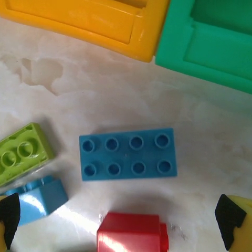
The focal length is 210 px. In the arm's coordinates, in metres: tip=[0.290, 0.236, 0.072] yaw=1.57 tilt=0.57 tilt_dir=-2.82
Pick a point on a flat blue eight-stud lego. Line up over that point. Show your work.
Flat blue eight-stud lego: at (127, 153)
Going straight down, the gripper lands at: (132, 182)
Error right in the picture ≈ -0.001 m
Error up in the picture ≈ 0.022 m
Picture right, in the arm's axes = (cos(yaw), sin(yaw)) = (cos(1.57), sin(1.57)) = (0.001, 1.000)
Picture up, in the arm's axes = (-sin(yaw), cos(yaw)) = (-1.000, 0.001)
Move = error right · picture right + error up · picture up = -0.001 · (0.001, 1.000) + 0.022 · (-1.000, 0.001) = (-0.022, -0.001) m
Target = tip + move = (0.290, 0.236) + (-0.022, -0.001) = (0.268, 0.235) m
Distance to move = √((-0.022)² + (-0.001)²) = 0.022 m
Lined up before the move (within 0.02 m)? 0.022 ≥ 0.02, so no
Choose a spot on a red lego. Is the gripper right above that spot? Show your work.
Red lego: at (131, 233)
Going straight down, the gripper lands at: (132, 182)
Error right in the picture ≈ 0.003 m
Error up in the picture ≈ -0.025 m
Picture right, in the arm's axes = (cos(yaw), sin(yaw)) = (cos(1.57), sin(1.57)) = (0.001, 1.000)
Picture up, in the arm's axes = (-sin(yaw), cos(yaw)) = (-1.000, 0.001)
Move = error right · picture right + error up · picture up = 0.003 · (0.001, 1.000) + (-0.025) · (-1.000, 0.001) = (0.025, 0.003) m
Target = tip + move = (0.290, 0.236) + (0.025, 0.003) = (0.315, 0.239) m
Distance to move = √(0.025² + 0.003²) = 0.025 m
Lined up (within 0.02 m)? 0.025 ≥ 0.02, so no
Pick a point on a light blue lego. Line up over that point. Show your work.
Light blue lego: at (37, 199)
Going straight down, the gripper lands at: (132, 182)
Error right in the picture ≈ -0.057 m
Error up in the picture ≈ -0.008 m
Picture right, in the arm's axes = (cos(yaw), sin(yaw)) = (cos(1.57), sin(1.57)) = (0.001, 1.000)
Picture up, in the arm's axes = (-sin(yaw), cos(yaw)) = (-1.000, 0.001)
Move = error right · picture right + error up · picture up = -0.057 · (0.001, 1.000) + (-0.008) · (-1.000, 0.001) = (0.008, -0.057) m
Target = tip + move = (0.290, 0.236) + (0.008, -0.057) = (0.298, 0.179) m
Distance to move = √(0.008² + (-0.057)²) = 0.058 m
Lined up before the move (within 0.02 m)? 0.058 ≥ 0.02, so no
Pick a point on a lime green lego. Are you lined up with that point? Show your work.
Lime green lego: at (12, 155)
Going straight down, the gripper lands at: (132, 182)
Error right in the picture ≈ -0.093 m
Error up in the picture ≈ 0.019 m
Picture right, in the arm's axes = (cos(yaw), sin(yaw)) = (cos(1.57), sin(1.57)) = (0.001, 1.000)
Picture up, in the arm's axes = (-sin(yaw), cos(yaw)) = (-1.000, 0.001)
Move = error right · picture right + error up · picture up = -0.093 · (0.001, 1.000) + 0.019 · (-1.000, 0.001) = (-0.019, -0.093) m
Target = tip + move = (0.290, 0.236) + (-0.019, -0.093) = (0.271, 0.143) m
Distance to move = √((-0.019)² + (-0.093)²) = 0.095 m
Lined up (within 0.02 m)? 0.095 ≥ 0.02, so no
